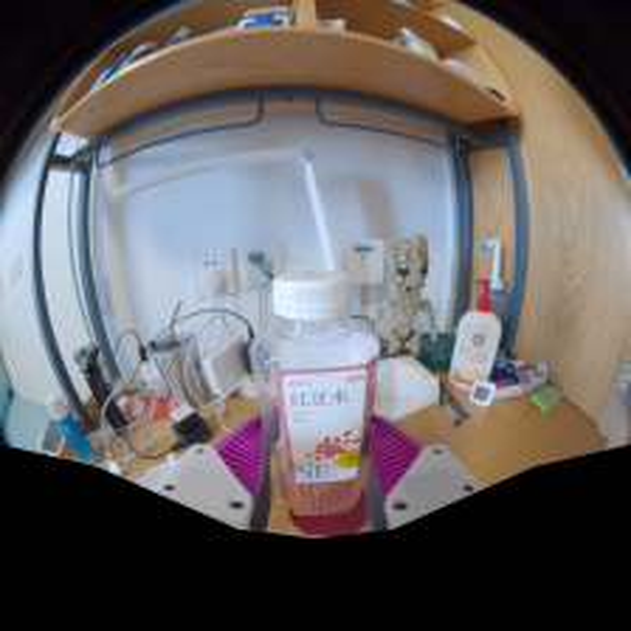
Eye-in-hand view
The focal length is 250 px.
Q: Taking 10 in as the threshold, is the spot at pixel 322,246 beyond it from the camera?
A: Yep.
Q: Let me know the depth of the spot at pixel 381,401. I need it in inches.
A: Around 12.4 in.
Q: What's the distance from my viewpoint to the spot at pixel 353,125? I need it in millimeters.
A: Around 289 mm.
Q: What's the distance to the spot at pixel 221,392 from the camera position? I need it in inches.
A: Around 13.7 in.
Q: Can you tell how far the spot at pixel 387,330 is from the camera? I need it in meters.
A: Around 0.415 m.
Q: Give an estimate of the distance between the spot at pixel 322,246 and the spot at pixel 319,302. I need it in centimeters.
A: Around 31.8 cm.
